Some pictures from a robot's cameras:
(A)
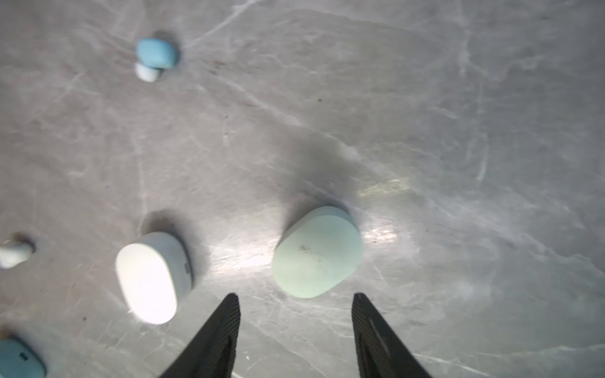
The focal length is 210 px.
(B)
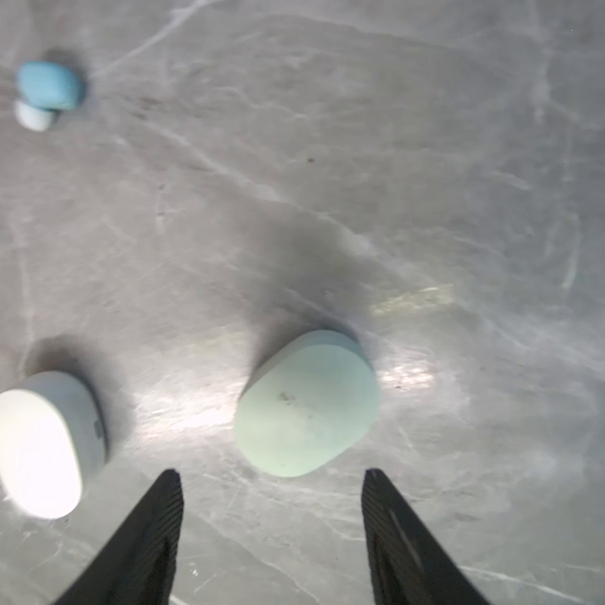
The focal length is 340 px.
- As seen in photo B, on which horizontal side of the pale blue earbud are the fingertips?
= right
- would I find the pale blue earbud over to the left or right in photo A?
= left
